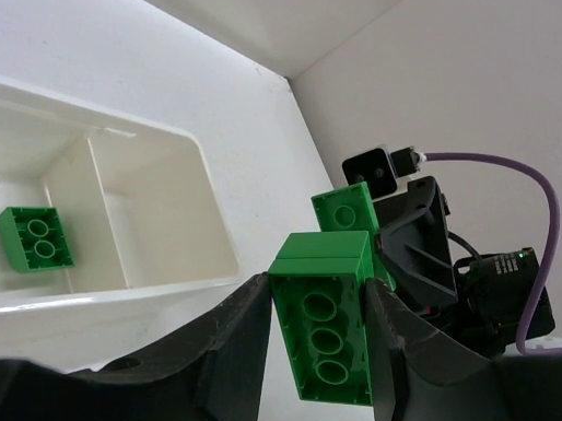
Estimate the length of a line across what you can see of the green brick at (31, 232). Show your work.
Actual size ≈ 4.6 cm
Endpoints: (24, 207), (43, 271)
Size in the image = √((43 - 24)² + (271 - 207)²) = 67 px
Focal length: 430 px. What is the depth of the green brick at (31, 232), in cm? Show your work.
Depth = focal length × actual size / size in the image = 430 × 4.6 / 67 = 29.5 cm
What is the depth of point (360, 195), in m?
0.231
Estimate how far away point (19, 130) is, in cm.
27.8
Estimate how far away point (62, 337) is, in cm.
30.2
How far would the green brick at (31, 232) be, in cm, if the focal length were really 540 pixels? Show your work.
Depth = focal length × actual size / size in the image = 540 × 4.6 / 67 = 37.1 cm
